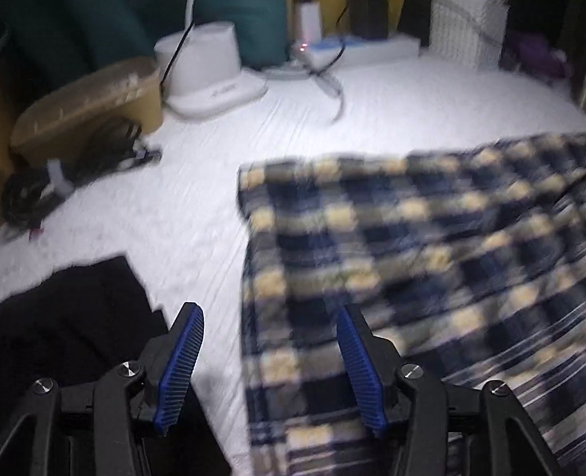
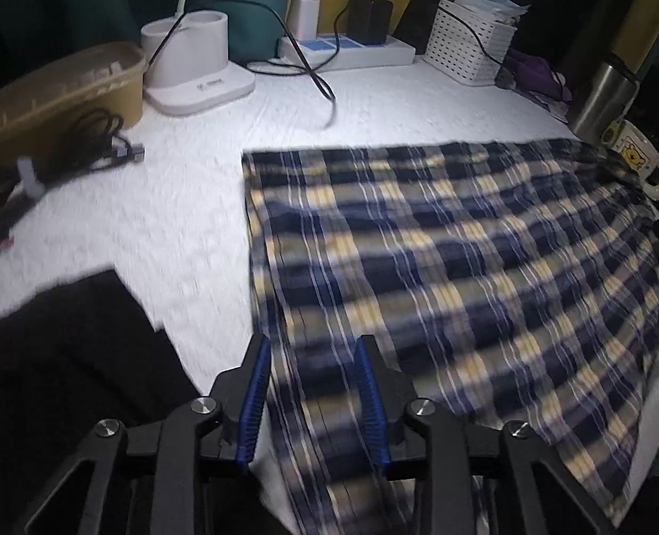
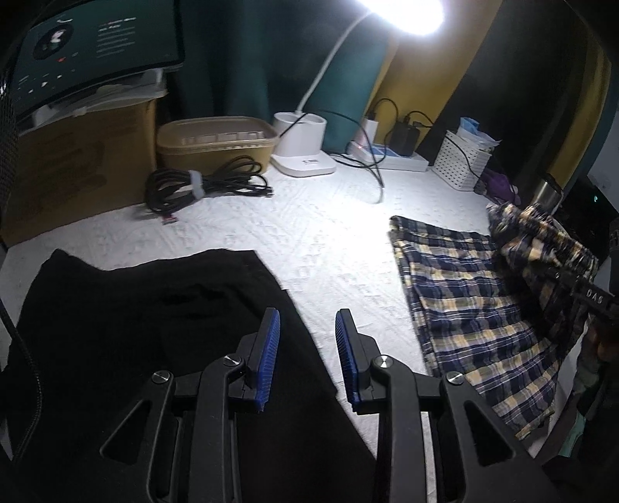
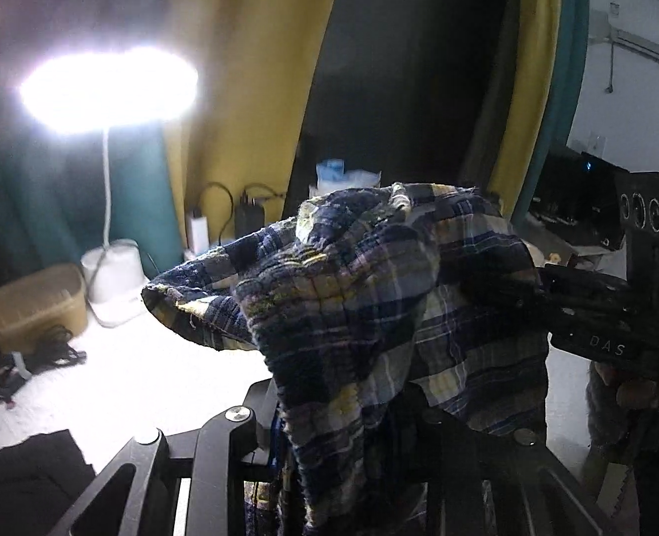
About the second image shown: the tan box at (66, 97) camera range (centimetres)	15.7
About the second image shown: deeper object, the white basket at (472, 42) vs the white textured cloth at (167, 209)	white basket
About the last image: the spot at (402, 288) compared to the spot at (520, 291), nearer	spot at (402, 288)
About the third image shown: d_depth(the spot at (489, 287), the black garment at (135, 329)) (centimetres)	11.5
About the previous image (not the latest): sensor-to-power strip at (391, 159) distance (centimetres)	42.6
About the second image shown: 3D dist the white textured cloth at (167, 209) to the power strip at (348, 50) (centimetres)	29.9
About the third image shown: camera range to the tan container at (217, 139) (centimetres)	25.2
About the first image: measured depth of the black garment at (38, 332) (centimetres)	11.4
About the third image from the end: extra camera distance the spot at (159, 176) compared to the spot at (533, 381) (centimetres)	4.3
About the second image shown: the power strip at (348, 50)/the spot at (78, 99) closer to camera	spot at (78, 99)
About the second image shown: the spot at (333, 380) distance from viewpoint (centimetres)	14.8
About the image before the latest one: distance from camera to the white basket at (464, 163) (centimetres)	41.6
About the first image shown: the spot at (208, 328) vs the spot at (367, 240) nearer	spot at (208, 328)
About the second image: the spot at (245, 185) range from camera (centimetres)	20.6
